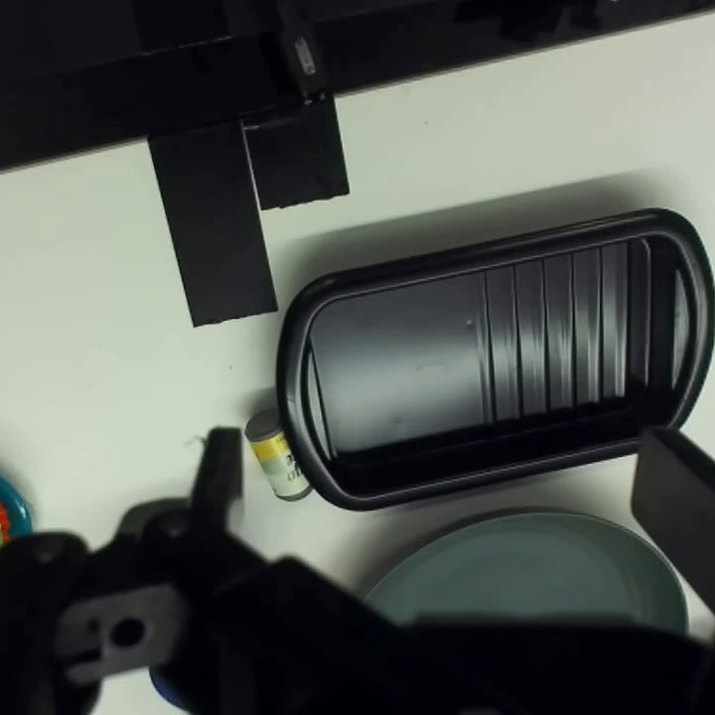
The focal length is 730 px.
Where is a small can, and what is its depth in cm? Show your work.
Position in the image: (264, 433)
Edge pixels: (257, 414), (295, 500)
Apparent size = √((295 − 257)² + (500 − 414)²) = 94 px
Real size ≈ 5.7 cm
Depth = focal length × real size / apparent size = 730 × 5.7 / 94 = 44.3 cm
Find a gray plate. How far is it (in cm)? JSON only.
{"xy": [537, 562], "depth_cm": 51.1}
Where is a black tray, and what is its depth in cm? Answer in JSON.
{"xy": [485, 365], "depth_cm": 44.6}
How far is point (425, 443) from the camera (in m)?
0.464
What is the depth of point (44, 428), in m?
0.437
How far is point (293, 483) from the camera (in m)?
0.437
